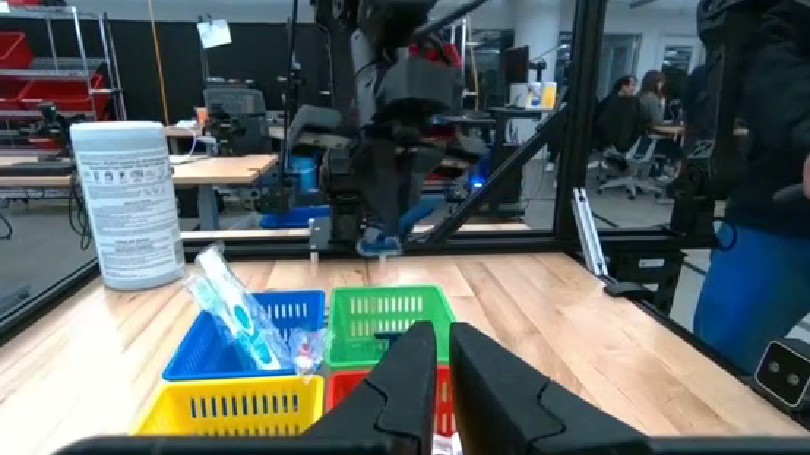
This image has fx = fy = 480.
**Okay, and how long is the white cylindrical container at <122, 149>? (Unit: mm) Roughly is fine. Just the number.**
212

**Depth check: which is nearer the camera, the white cylindrical container at <122, 149> or the blue basket at <206, 360>?**
blue basket

**Find the distance between the blue basket at <206, 360> and the white cylindrical container at <122, 149>. (Unit: mm) Roughly is fine. Just the number.**
339

